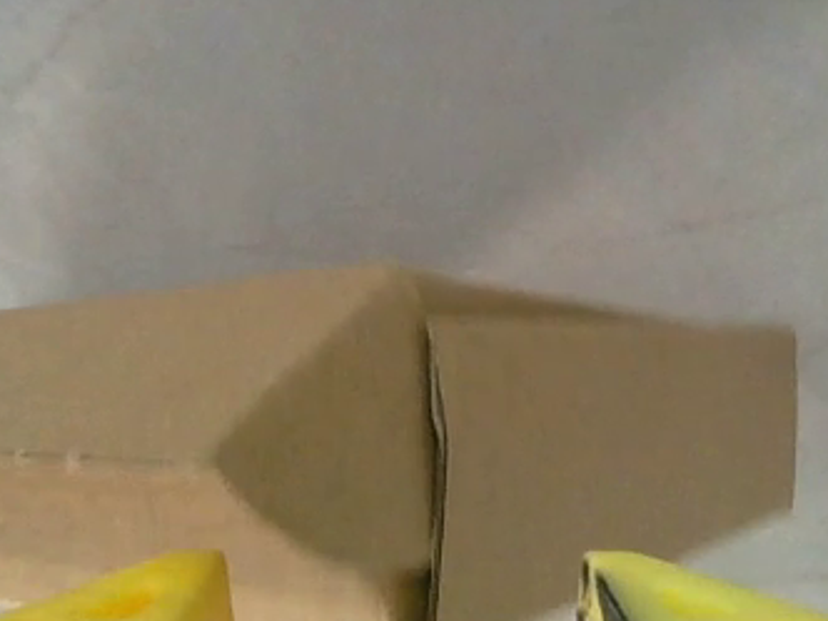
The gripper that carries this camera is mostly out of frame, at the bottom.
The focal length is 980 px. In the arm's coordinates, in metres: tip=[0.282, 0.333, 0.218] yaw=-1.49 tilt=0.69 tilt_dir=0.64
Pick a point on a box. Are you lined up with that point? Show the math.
Box: at (402, 447)
Going straight down, the gripper lands at: (546, 513)
Error right in the image ≈ -0.011 m
Error up in the image ≈ 0.011 m
Image right, in the arm's axes = (cos(yaw), sin(yaw)) = (cos(-1.49), sin(-1.49)) = (0.081, -0.997)
Image up, in the arm's axes = (-sin(yaw), cos(yaw)) = (0.997, 0.081)
Move = error right · image right + error up · image up = -0.011 · (0.081, -0.997) + 0.011 · (0.997, 0.081) = (0.010, 0.012) m
Target = tip + move = (0.282, 0.333) + (0.010, 0.012) = (0.292, 0.345) m
Distance to move = √(0.010² + 0.012²) = 0.016 m
Lined up (within 0.02 m)? 0.016 < 0.02, so yes
